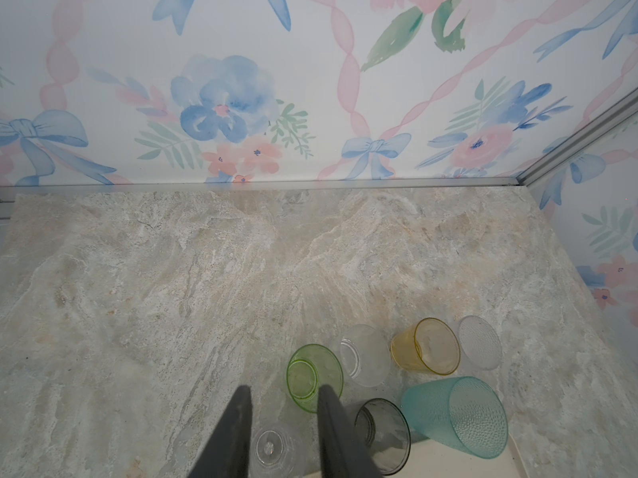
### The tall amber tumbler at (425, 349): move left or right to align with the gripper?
left

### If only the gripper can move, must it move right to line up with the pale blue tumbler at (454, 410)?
yes

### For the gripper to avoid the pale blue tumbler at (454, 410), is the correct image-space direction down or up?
up

